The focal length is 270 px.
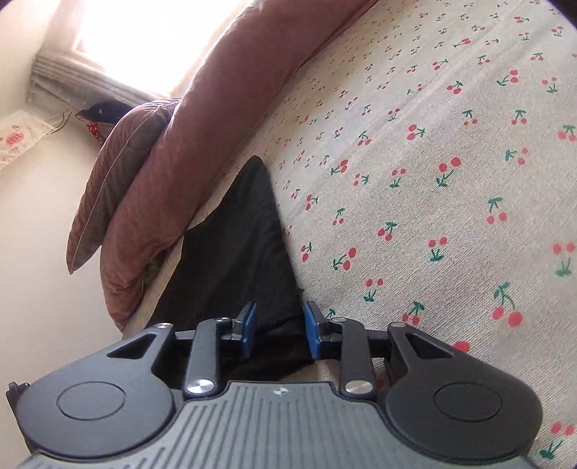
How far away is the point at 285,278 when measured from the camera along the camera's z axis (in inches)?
7.23

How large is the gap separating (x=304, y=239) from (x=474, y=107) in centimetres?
14.9

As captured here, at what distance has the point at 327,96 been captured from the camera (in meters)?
0.292

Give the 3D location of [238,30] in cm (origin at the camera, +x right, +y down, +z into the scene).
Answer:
(-8.0, -42.3, 39.2)

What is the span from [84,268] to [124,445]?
1838 mm

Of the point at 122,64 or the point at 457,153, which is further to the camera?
the point at 122,64

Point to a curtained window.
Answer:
(90, 61)

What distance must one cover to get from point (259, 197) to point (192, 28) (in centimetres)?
239.1

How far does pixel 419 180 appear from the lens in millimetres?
129

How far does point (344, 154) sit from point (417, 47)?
5.66 inches

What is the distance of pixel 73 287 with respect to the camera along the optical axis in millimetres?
1273

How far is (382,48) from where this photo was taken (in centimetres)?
23.4

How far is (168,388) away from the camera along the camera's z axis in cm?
5.4

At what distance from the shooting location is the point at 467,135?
4.29 inches

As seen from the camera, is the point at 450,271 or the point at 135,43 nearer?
the point at 450,271

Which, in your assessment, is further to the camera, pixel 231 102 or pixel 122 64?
pixel 122 64

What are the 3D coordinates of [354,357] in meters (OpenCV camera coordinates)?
(0.021, 0.031, 0.071)

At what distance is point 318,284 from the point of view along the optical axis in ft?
0.530

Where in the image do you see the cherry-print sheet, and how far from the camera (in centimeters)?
(450, 152), 11.6 centimeters
